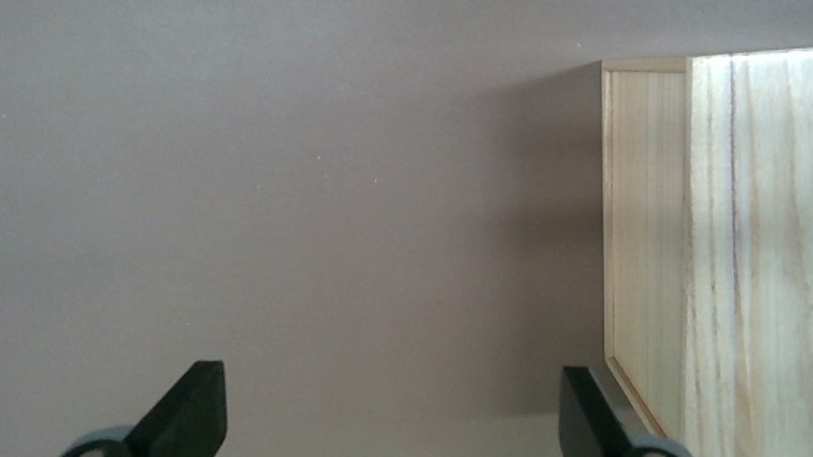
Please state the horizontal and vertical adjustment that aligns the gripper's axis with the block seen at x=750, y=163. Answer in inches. 9.5 right, then 2.2 up
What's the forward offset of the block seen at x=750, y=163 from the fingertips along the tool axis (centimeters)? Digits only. 25.0
